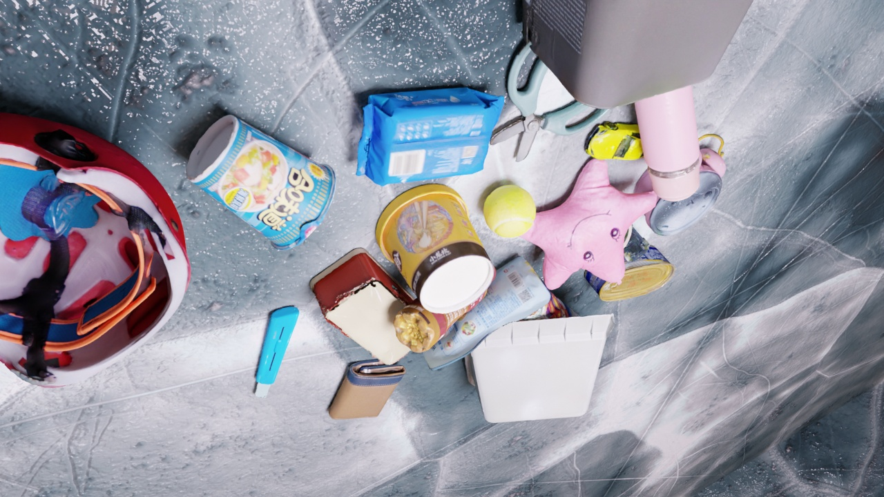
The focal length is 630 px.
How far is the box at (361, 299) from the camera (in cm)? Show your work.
Endpoints: (326, 267), (409, 351)
Actual size ≈ 15.1 cm
Size in pixels = √((409 - 326)² + (351 - 267)²) = 118 px
Depth = focal length · actual size / size in pixels = 630 · 15.1 / 118 = 80.6 cm
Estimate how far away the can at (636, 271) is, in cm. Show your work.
Endpoints: (596, 292), (669, 262)
Actual size ≈ 12.7 cm
Size in pixels = √((669 - 596)² + (292 - 262)²) = 79 px
Depth = focal length · actual size / size in pixels = 630 · 12.7 / 79 = 101.3 cm
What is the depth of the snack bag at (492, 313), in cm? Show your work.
Endpoints: (423, 354), (541, 278)
Actual size ≈ 19.3 cm
Size in pixels = √((541 - 423)² + (354 - 278)²) = 140 px
Depth = focal length · actual size / size in pixels = 630 · 19.3 / 140 = 86.8 cm
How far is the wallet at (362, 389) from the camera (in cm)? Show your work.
Endpoints: (330, 416), (404, 367)
Actual size ≈ 13.5 cm
Size in pixels = √((404 - 330)² + (416 - 367)²) = 89 px
Depth = focal length · actual size / size in pixels = 630 · 13.5 / 89 = 95.6 cm
